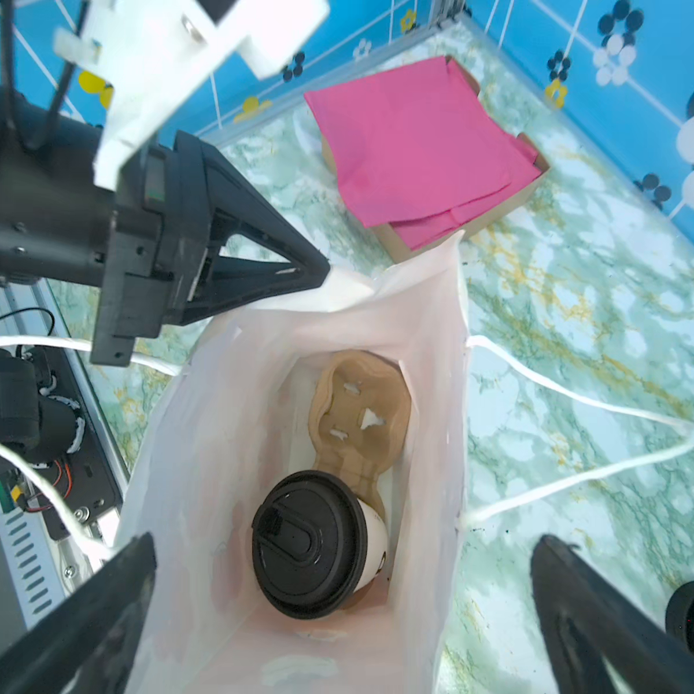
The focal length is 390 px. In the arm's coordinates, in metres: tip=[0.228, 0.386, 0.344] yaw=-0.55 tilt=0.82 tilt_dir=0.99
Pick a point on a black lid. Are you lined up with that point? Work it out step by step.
Black lid: pixel (308, 521)
Where the gripper would land, going straight down: (329, 514)
Error right in the picture ~ -0.015 m
Error up in the picture ~ -0.004 m
Picture right, in the arm's axes = (cos(yaw), sin(yaw)) = (cos(-0.55), sin(-0.55)) = (0.853, -0.523)
Picture up, in the arm's axes = (-sin(yaw), cos(yaw)) = (0.523, 0.853)
Move = error right * picture right + error up * picture up = -0.015 * (0.853, -0.523) + (-0.004) * (0.523, 0.853) = (-0.015, 0.004) m
New position = tip + move = (0.228, 0.386) + (-0.015, 0.004) = (0.213, 0.390) m
Length of the move = sqrt((-0.015)**2 + 0.004**2) = 0.016 m
Lined up (within 0.02 m)? 0.016 < 0.02, so yes
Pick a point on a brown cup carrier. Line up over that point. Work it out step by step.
Brown cup carrier: pixel (362, 396)
Where the gripper would land, going straight down: (329, 514)
Error right in the picture ~ 0.036 m
Error up in the picture ~ 0.102 m
Picture right, in the arm's axes = (cos(yaw), sin(yaw)) = (cos(-0.55), sin(-0.55)) = (0.853, -0.523)
Picture up, in the arm's axes = (-sin(yaw), cos(yaw)) = (0.523, 0.853)
Move = error right * picture right + error up * picture up = 0.036 * (0.853, -0.523) + 0.102 * (0.523, 0.853) = (0.084, 0.068) m
New position = tip + move = (0.228, 0.386) + (0.084, 0.068) = (0.312, 0.454) m
Length of the move = sqrt(0.084**2 + 0.068**2) = 0.108 m
Lined up before moving (within 0.02 m)? 0.108 >= 0.02, so no
